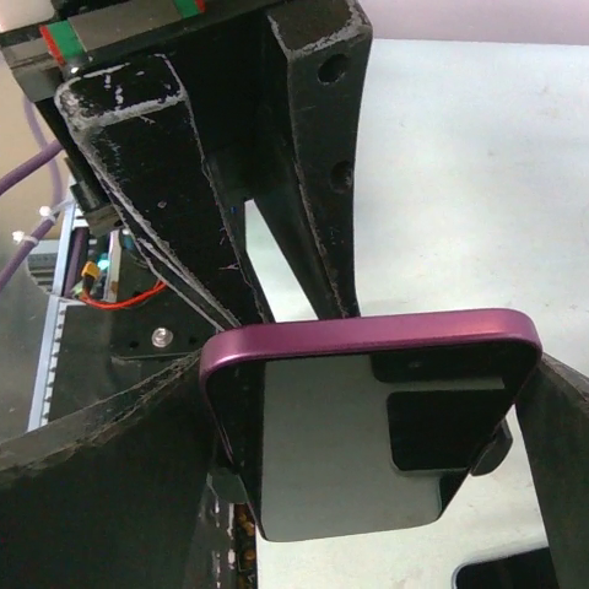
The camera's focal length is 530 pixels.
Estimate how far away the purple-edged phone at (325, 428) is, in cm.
12.6
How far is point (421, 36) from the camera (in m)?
0.63
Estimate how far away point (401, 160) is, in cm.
50.1
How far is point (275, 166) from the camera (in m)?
0.14
